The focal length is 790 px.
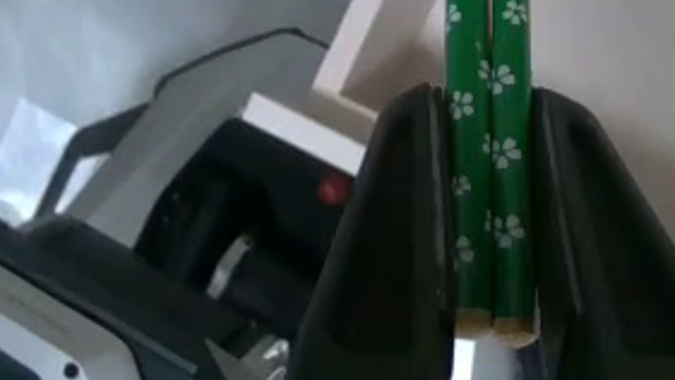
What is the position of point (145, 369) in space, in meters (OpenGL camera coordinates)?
(-0.064, -0.060, -0.282)

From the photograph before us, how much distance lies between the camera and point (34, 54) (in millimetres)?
1132

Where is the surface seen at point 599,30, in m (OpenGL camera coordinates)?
(0.198, 0.121, -0.571)

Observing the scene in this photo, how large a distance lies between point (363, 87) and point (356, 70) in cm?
3.7

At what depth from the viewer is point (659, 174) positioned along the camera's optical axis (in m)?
0.566

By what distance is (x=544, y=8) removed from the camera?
0.580 m

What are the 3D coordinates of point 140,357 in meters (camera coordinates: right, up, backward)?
(-0.066, -0.056, -0.282)

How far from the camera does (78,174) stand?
0.892m

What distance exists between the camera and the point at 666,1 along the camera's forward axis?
0.555 m

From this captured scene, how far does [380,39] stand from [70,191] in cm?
50.2

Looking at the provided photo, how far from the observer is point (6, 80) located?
1152 mm

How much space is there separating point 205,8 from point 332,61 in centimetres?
60.8

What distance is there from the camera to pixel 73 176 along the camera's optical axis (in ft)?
2.938

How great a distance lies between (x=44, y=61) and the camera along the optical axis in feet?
3.702

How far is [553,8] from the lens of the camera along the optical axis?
578 mm
